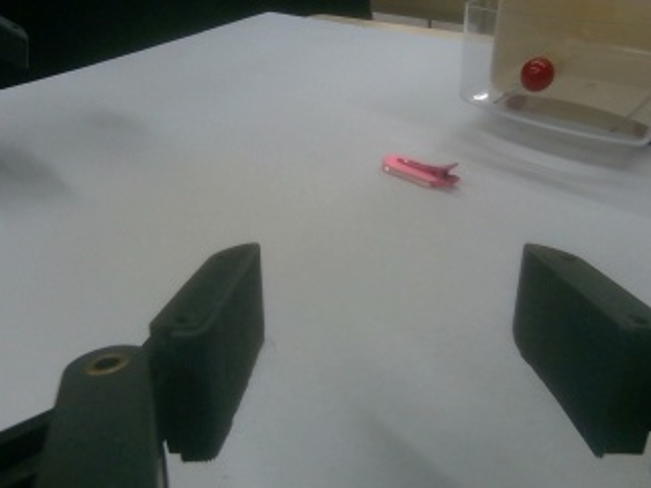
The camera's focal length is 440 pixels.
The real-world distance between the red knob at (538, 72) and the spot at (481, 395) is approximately 170 mm.
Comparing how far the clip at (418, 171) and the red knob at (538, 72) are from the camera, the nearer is the red knob.
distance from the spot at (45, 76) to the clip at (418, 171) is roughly 517 mm
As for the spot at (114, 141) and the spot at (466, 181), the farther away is the spot at (114, 141).
